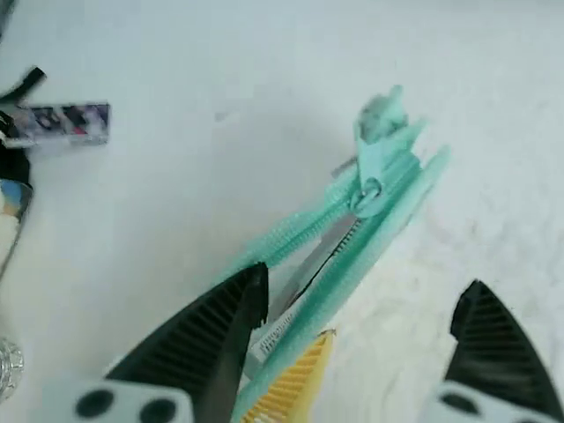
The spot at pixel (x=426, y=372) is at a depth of 28.2 cm.
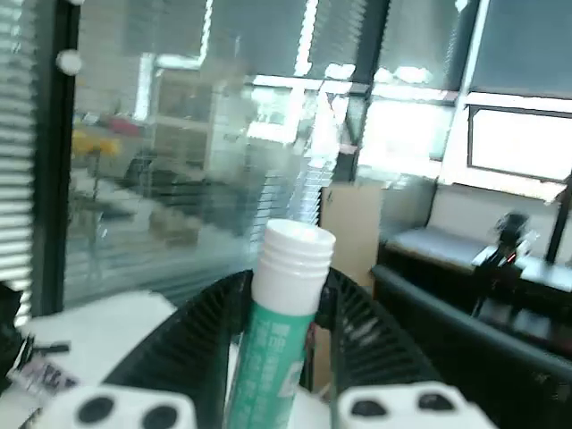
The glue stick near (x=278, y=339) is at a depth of 12.6 cm.
